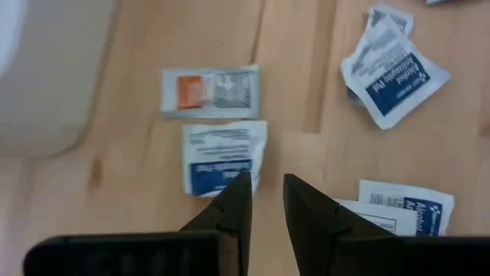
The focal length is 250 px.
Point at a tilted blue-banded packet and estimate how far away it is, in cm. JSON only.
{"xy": [392, 70], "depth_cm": 14.5}
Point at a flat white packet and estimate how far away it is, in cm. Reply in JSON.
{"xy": [223, 156], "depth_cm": 15.0}
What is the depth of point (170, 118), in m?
0.152
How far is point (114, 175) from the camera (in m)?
0.152
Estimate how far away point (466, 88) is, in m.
0.147
